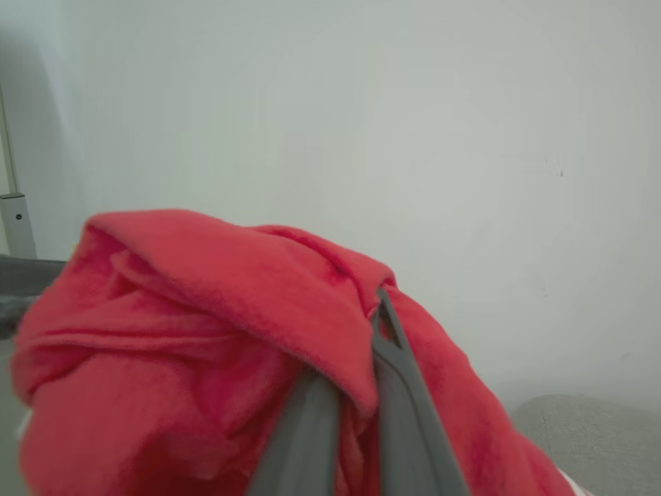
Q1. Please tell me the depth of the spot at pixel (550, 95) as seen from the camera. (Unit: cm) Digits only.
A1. 43.0

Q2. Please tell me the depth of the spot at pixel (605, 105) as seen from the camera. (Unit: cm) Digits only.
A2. 40.5

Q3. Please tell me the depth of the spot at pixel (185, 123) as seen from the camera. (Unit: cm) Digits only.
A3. 70.8

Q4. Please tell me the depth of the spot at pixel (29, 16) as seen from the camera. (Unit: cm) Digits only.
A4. 77.1

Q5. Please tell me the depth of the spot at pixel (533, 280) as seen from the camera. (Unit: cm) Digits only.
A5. 49.1

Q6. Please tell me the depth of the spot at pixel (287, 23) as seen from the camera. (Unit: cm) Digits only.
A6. 56.5

